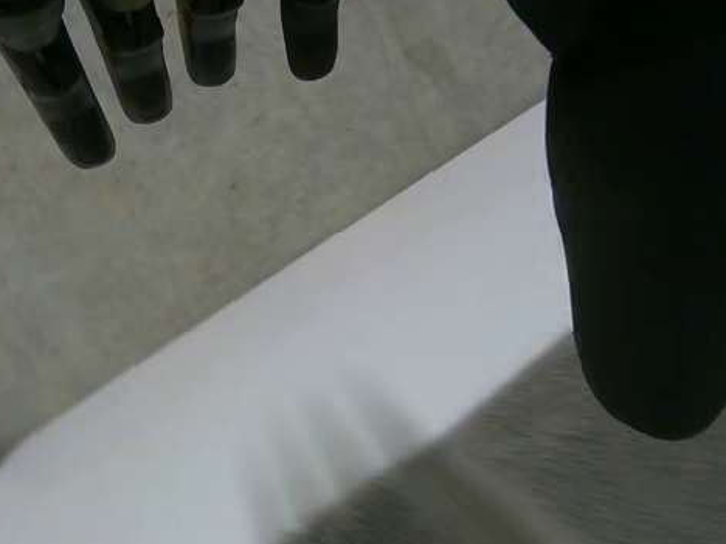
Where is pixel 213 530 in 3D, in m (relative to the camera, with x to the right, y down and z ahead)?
(-0.076, 0.132, 0.299)

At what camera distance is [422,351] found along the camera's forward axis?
1.051ft

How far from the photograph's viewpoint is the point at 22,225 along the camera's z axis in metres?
0.543

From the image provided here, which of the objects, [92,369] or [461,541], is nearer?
[461,541]

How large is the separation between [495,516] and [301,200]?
45.8cm

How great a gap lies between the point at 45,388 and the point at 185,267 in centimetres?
18.3

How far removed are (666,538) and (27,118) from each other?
56.0 cm

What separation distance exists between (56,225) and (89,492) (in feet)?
0.849

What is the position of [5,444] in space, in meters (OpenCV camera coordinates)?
(-0.357, 0.172, 0.579)

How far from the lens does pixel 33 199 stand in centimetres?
54.2

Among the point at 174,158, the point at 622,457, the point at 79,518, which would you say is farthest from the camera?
the point at 174,158

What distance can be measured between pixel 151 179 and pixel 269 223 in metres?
0.122

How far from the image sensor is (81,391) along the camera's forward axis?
0.593m

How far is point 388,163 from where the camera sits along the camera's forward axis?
0.649 metres

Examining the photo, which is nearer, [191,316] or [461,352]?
[461,352]

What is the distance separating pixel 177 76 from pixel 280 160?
0.398 ft

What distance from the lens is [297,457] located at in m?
0.308

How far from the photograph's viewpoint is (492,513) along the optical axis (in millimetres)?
214

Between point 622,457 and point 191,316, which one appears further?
point 191,316

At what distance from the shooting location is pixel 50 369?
580mm

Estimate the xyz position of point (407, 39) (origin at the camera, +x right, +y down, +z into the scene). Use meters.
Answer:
(0.043, -0.232, 0.627)

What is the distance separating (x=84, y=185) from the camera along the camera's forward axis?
554 mm

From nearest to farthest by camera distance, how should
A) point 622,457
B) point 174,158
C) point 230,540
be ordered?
1. point 622,457
2. point 230,540
3. point 174,158
